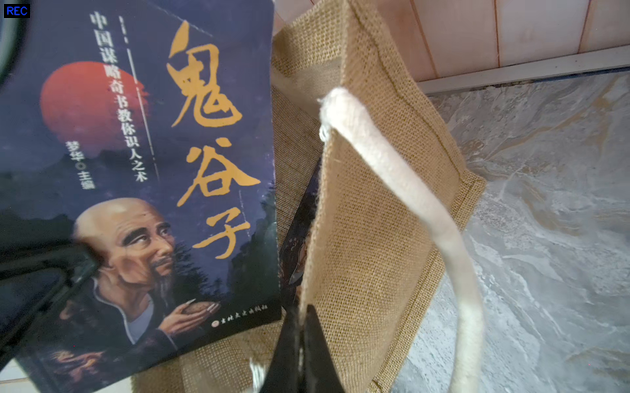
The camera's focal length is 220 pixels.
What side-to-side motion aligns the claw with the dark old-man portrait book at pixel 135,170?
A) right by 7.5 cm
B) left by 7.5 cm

B)

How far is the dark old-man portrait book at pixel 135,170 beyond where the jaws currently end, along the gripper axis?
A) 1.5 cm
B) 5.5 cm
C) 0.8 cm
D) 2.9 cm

D)

